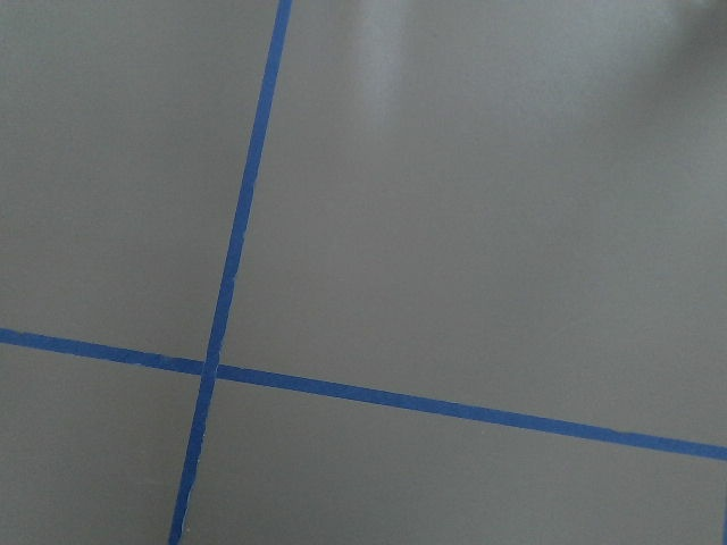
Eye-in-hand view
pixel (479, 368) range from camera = 0.391 m.
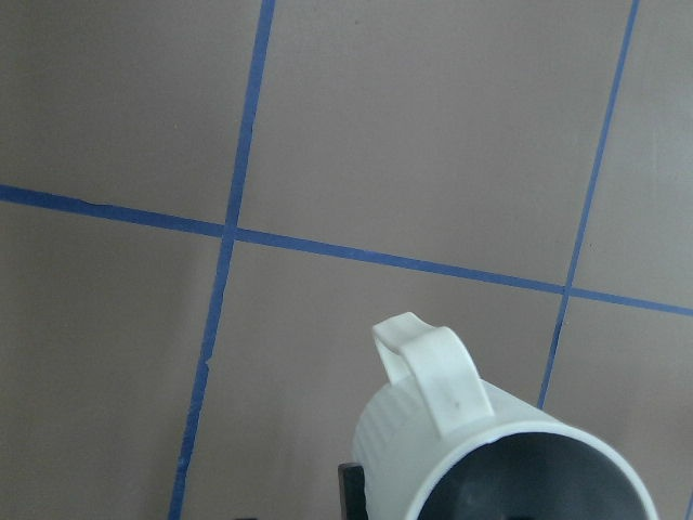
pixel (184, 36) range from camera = 0.352 m.
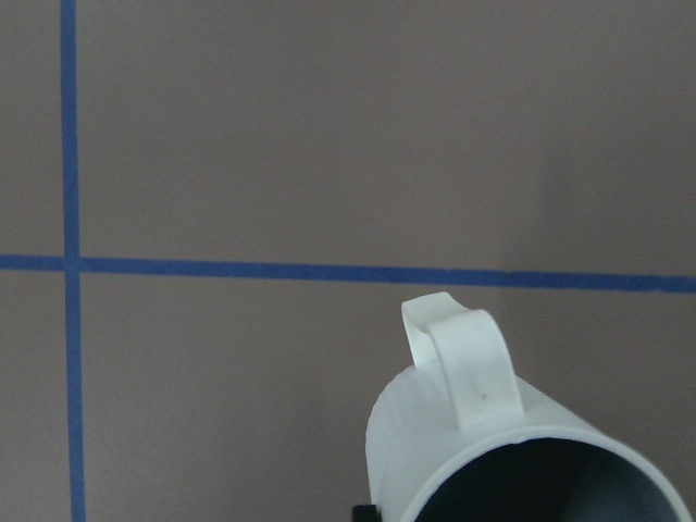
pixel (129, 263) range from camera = 0.315 m.
